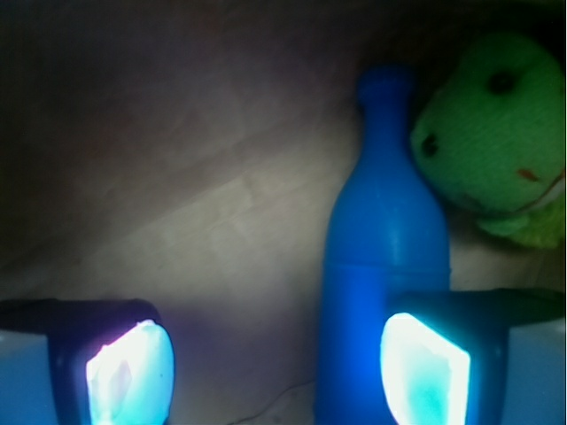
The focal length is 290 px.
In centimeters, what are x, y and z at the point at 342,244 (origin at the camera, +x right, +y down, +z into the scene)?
(1.9, 0.7, 7.6)

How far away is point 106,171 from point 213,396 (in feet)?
0.254

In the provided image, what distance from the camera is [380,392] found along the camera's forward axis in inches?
2.66

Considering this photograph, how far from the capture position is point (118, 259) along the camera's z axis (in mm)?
97

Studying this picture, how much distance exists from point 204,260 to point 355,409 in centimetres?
6.0

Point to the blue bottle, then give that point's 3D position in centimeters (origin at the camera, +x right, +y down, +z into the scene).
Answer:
[385, 257], at (2.8, 1.0, 7.0)

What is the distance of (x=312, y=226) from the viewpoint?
0.316 feet

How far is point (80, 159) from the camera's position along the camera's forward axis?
79 millimetres

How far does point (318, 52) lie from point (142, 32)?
0.045 meters

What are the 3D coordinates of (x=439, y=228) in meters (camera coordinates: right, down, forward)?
(0.043, 0.003, 0.072)

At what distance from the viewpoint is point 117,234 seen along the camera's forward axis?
0.096m

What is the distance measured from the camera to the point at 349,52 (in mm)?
80

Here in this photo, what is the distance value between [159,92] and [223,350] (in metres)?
0.079

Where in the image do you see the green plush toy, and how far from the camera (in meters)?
(497, 142), 0.053 meters

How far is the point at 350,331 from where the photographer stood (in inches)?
2.82

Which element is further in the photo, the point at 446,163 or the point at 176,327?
the point at 176,327

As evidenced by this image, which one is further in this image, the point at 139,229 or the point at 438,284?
the point at 139,229

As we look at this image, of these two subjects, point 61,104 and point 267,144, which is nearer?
point 61,104

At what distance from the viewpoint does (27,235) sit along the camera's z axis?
0.087m
